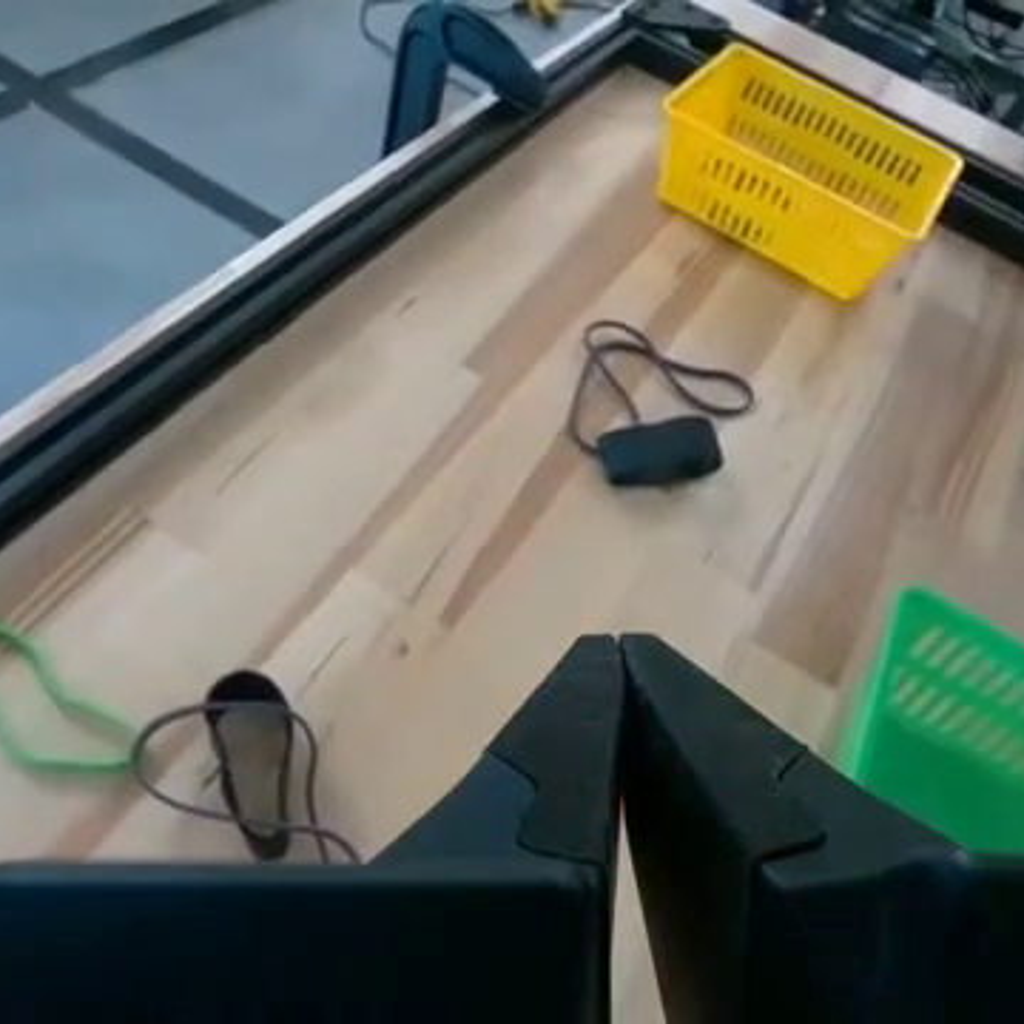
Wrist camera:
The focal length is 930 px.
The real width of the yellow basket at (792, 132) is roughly 152 millimetres.
